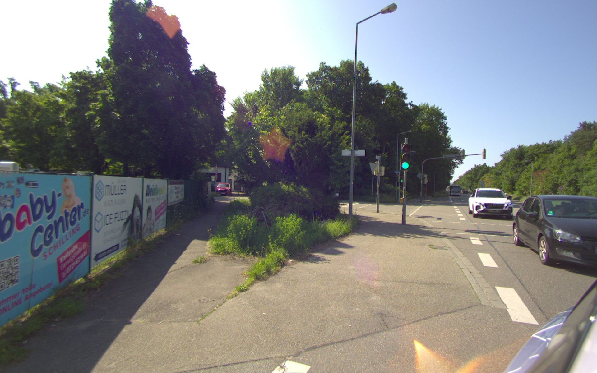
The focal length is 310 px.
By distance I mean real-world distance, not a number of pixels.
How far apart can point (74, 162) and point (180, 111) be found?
11993mm

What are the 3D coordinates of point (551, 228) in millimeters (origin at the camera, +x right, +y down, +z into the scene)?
(5235, 896, 6279)

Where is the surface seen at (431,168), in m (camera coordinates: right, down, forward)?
(28.44, -2.86, 64.17)

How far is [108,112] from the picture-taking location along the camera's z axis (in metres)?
14.2

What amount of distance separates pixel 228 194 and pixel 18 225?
3200 centimetres

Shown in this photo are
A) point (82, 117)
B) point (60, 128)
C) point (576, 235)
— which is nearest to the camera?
point (576, 235)

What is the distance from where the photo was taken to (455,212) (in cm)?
1994

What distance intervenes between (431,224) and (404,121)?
42722mm

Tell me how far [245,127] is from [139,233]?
29.4 feet

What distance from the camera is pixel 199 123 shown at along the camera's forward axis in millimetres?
15135

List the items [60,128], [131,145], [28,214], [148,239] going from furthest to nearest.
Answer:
1. [60,128]
2. [131,145]
3. [148,239]
4. [28,214]

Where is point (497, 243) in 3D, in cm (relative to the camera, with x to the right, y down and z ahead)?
(571, 165, 868)

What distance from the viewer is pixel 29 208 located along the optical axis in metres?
3.20

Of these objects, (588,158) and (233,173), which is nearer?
(233,173)

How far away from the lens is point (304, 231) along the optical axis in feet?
26.2

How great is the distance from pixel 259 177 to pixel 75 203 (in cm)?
1022

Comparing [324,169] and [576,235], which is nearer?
[576,235]

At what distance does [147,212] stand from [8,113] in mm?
22881

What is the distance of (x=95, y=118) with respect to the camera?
50.1ft

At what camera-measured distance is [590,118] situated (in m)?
53.4

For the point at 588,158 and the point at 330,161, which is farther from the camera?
the point at 588,158

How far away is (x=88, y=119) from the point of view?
16.7 m

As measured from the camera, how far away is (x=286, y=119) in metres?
15.4
